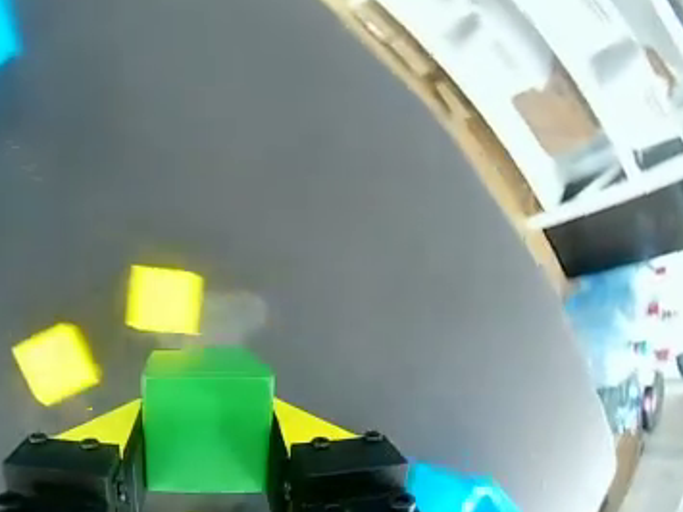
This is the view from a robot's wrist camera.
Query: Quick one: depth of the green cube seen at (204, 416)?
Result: 8.7 cm
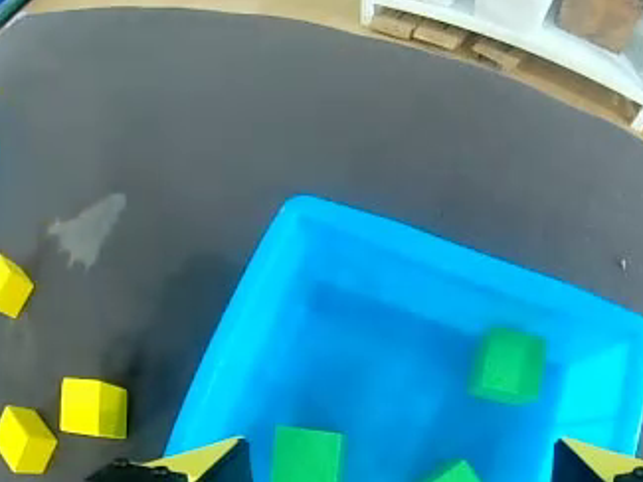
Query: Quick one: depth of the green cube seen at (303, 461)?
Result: 15.8 cm
